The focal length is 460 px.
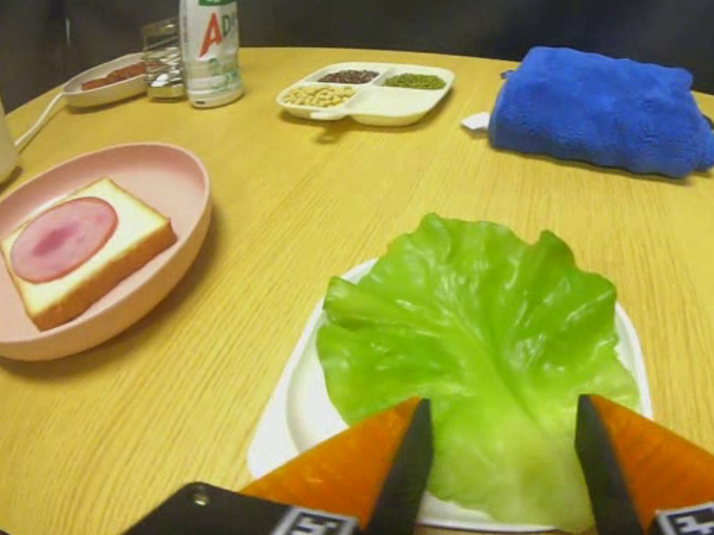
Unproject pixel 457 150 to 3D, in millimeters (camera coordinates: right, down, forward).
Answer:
(81, -112, 364)

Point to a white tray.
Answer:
(287, 422)

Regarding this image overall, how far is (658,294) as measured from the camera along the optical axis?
21.1 centimetres

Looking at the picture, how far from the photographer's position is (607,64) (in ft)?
1.10

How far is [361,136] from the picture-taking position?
0.40 metres

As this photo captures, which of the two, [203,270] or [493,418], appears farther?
[203,270]

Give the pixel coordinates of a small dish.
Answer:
(102, 80)

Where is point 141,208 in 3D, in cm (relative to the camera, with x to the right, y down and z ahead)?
(-13.9, -3.6, 26.4)

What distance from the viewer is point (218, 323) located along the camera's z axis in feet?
0.77

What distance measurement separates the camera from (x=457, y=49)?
0.67 metres

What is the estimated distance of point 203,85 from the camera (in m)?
0.46

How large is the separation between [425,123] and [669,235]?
0.25 m

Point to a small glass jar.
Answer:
(162, 59)

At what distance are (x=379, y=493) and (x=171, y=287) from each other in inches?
6.93

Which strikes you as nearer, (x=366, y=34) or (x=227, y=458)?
(x=227, y=458)

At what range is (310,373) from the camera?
0.19 m

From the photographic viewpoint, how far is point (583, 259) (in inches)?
9.57

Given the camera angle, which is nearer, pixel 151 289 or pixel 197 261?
pixel 151 289

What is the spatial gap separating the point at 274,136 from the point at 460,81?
0.822ft

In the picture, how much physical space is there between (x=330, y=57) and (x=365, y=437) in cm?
64.1
